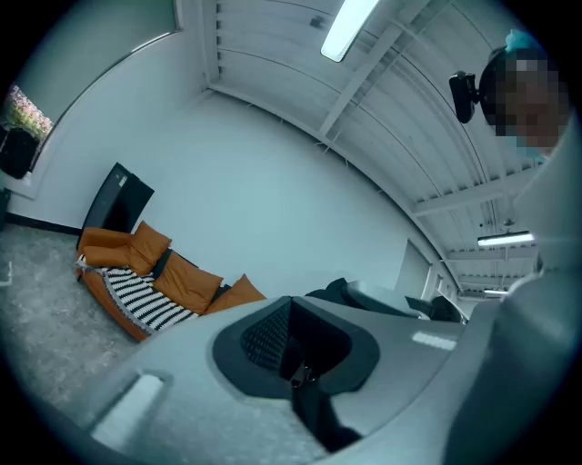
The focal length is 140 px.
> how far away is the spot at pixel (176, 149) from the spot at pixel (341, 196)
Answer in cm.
The distance is about 226.6 centimeters.
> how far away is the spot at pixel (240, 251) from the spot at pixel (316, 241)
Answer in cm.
The distance is about 86.3 centimeters.
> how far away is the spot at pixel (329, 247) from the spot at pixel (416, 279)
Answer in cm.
The distance is about 212.1 centimeters.
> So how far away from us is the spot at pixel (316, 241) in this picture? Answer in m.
That's 1.596 meters.
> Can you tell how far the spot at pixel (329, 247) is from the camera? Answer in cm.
Maybe 162.9 centimeters.
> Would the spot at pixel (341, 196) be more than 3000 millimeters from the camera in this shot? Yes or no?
No
